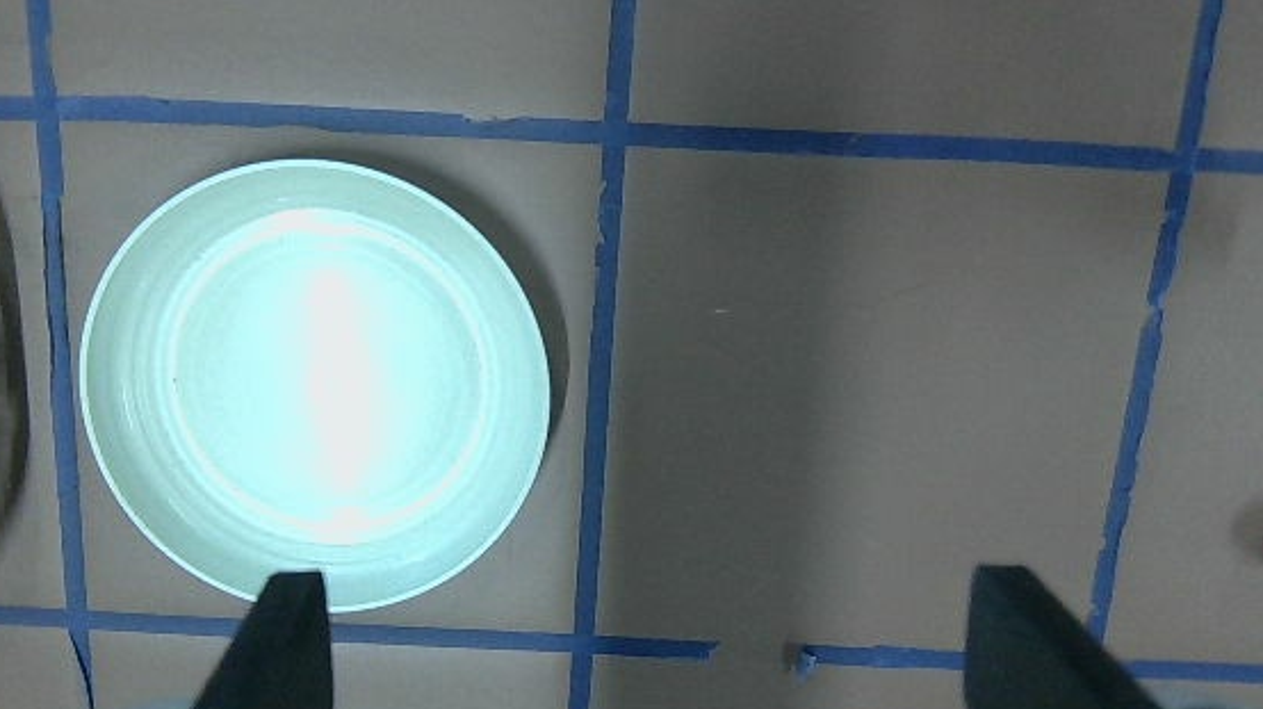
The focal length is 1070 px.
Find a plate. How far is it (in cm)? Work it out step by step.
Location: (315, 388)
Opposite edges: (83, 348), (548, 416)
Span in pixels = sqrt((548 - 83)^2 + (416 - 348)^2) = 470 px
Real span: about 19.8 cm
Distance = focal length * real span / span in pixels = 1070 * 19.8 / 470 = 45.1 cm
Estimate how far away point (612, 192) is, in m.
0.45
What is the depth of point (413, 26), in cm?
43.4
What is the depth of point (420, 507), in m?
0.47
